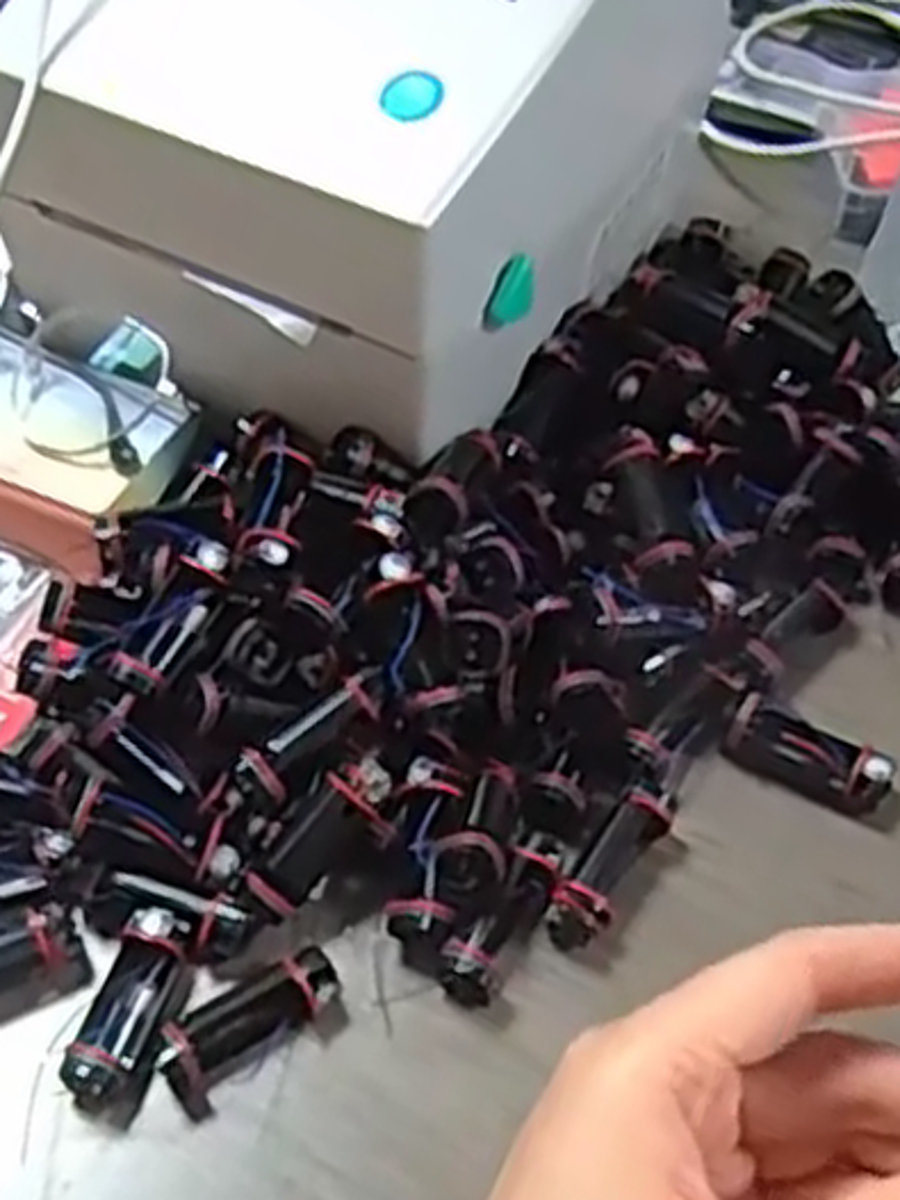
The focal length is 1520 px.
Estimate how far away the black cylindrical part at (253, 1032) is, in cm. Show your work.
Edge pixels: (169, 1090), (324, 952)
True size: about 5.2 cm
Size in pixels = sqrt((324 - 169)^2 + (1090 - 952)^2) = 208 px
Distance from the camera = focal length * true size / size in pixels = 1520 * 5.2 / 208 = 38.0 cm
